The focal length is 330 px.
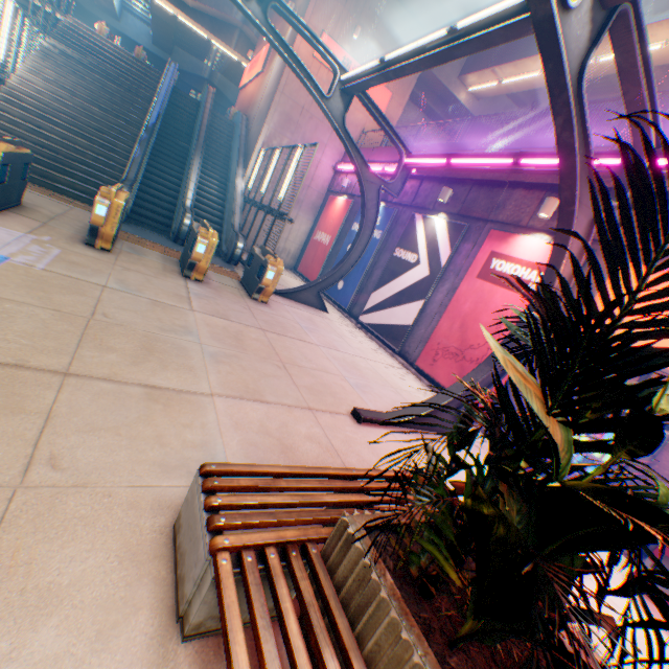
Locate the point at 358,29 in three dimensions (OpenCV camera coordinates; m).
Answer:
(1.09, -14.12, 15.50)

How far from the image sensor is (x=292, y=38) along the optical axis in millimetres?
15828

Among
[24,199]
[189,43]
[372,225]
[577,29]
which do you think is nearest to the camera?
[577,29]

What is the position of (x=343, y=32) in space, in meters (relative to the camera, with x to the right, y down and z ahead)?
(0.42, -14.12, 15.66)

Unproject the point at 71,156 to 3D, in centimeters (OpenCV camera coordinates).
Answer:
(-914, -620, 1163)

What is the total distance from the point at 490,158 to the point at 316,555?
9.78m

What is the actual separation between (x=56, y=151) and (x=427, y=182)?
12.8 metres

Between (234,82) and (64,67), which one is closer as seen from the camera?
(64,67)

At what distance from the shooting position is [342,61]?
16.0 metres

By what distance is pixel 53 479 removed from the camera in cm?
243

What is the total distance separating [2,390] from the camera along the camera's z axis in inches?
116

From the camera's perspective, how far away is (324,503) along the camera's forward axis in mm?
2582

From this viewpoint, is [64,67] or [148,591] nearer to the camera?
[148,591]

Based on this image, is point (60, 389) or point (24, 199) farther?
point (24, 199)

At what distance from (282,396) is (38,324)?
317cm

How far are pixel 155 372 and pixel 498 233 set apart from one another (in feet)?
28.5

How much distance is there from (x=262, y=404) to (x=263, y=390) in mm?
394

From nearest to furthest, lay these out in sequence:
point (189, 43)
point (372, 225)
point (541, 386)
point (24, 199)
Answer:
1. point (541, 386)
2. point (24, 199)
3. point (372, 225)
4. point (189, 43)

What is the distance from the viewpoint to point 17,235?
6.19 meters

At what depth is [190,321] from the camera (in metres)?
6.18

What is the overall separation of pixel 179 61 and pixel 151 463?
5403 cm

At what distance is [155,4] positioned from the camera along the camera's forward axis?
28828 millimetres

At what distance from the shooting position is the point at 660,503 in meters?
1.34
